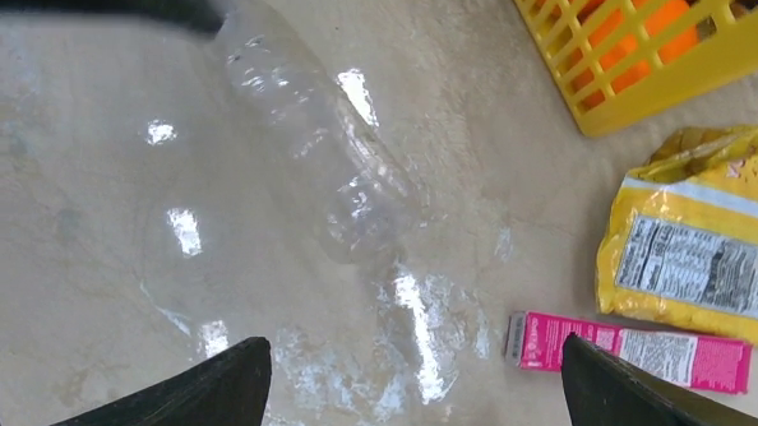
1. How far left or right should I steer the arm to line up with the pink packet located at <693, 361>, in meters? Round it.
right 0.19 metres
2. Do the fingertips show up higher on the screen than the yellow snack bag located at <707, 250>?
no
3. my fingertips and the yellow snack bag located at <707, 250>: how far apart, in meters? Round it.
about 0.27 metres
